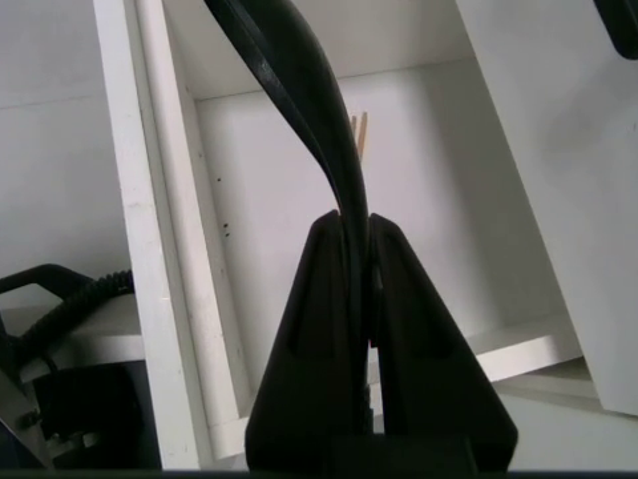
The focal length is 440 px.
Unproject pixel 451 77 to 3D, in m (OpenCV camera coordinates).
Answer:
(0.140, -0.173, 0.459)

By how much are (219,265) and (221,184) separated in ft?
0.363

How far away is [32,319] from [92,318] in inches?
2.44

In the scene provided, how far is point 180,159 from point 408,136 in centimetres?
24.9

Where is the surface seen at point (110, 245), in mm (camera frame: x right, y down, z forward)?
(-376, 11, 775)

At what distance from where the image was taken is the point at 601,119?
0.186m

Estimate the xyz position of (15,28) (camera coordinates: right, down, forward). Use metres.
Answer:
(-0.620, -0.431, 0.875)

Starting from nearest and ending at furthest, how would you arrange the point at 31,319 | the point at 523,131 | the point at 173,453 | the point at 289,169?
the point at 173,453, the point at 523,131, the point at 289,169, the point at 31,319

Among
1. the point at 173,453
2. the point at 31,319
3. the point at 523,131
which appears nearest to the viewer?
the point at 173,453

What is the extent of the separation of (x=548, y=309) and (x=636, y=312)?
0.775ft

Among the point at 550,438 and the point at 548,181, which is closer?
the point at 548,181

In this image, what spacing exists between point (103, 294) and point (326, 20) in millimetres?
407

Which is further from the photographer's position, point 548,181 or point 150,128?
point 150,128

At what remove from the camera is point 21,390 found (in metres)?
0.328

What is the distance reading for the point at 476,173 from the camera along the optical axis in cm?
43.5

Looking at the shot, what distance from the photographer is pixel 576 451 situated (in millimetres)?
249

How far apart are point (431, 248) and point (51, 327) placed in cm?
43.2

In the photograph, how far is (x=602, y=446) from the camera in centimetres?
22.6

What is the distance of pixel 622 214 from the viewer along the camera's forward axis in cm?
18.6

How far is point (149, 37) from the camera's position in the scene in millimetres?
304

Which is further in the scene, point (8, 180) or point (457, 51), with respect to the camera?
point (8, 180)

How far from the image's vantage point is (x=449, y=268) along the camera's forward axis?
0.412 meters

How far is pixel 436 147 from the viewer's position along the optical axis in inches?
17.34
